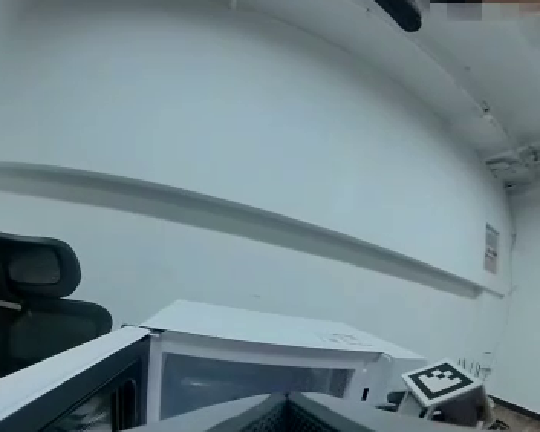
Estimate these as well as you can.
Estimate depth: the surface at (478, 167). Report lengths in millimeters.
Depth: 2198 mm.
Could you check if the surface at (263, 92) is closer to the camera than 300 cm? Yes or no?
yes
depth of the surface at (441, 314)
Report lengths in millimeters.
Around 1726 mm.
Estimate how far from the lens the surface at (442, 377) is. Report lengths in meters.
Somewhere near 0.159 m.
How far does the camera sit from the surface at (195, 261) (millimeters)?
1318 mm, roughly.
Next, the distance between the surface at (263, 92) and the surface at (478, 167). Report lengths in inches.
I'd say 98.6 in.
